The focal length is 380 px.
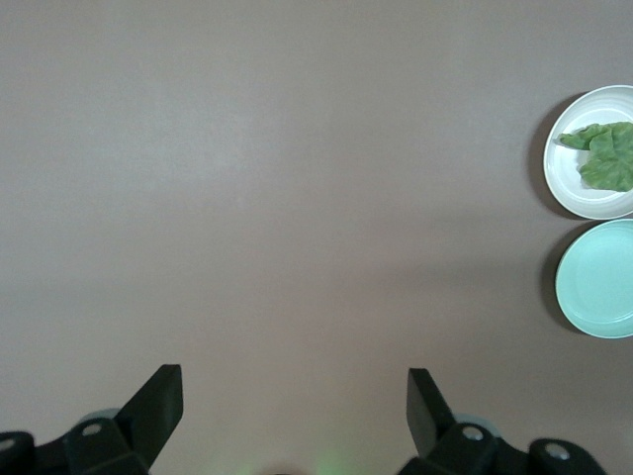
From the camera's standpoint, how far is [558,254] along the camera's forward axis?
0.628 metres

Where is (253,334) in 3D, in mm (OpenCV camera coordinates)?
(-114, 161, 661)

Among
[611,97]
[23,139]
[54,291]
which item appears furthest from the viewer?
[54,291]

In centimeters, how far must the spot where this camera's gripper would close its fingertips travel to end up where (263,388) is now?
55.8

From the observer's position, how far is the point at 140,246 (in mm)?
637

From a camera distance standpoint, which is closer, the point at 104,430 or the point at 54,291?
the point at 104,430

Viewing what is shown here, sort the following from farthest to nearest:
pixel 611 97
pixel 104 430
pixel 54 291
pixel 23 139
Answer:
pixel 54 291 > pixel 23 139 > pixel 611 97 > pixel 104 430

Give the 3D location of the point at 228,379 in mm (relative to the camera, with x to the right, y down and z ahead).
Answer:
(-161, 244, 677)

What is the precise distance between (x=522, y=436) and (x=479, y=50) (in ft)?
2.171

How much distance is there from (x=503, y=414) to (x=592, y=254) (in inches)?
12.39

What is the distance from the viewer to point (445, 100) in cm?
58.8

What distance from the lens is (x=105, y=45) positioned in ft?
1.909

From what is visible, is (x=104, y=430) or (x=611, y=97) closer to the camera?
(x=104, y=430)

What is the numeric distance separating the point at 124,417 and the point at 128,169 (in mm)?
582

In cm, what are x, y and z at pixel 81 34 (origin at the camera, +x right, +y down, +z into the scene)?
(-36.3, -31.7, 57.9)

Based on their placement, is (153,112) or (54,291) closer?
(153,112)

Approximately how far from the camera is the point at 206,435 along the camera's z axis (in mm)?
697

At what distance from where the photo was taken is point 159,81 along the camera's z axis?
1.935 feet

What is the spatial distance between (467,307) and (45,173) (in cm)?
72.9

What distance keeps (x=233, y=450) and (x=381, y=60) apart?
717 mm

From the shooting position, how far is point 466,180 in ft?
1.998

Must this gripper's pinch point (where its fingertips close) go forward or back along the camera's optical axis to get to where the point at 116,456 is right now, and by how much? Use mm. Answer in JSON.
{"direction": "back", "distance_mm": 70}

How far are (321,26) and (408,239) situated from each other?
35.5 centimetres

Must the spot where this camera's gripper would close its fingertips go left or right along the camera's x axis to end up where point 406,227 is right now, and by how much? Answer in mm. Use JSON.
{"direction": "right", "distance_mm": 151}

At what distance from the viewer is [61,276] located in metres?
0.648

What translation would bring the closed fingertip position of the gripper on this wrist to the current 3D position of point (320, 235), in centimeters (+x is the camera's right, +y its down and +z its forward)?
(1.2, -7.3, 46.4)

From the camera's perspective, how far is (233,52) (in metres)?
0.581
